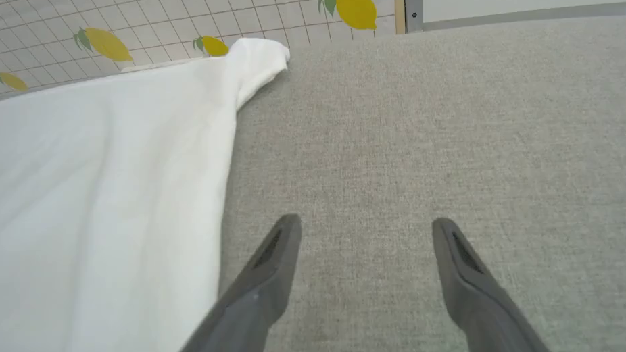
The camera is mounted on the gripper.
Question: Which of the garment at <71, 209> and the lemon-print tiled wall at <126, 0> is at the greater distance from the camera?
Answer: The lemon-print tiled wall

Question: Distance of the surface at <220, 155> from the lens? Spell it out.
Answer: Seven inches

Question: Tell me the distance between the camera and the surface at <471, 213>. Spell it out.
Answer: Five inches

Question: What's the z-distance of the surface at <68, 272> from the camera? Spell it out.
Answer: Six inches

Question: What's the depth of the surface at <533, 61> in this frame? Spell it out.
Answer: Eight inches

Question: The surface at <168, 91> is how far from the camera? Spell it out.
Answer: Ten inches

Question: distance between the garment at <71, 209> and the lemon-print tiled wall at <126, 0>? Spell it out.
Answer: Thirty inches

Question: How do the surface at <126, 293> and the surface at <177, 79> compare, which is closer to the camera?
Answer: The surface at <126, 293>

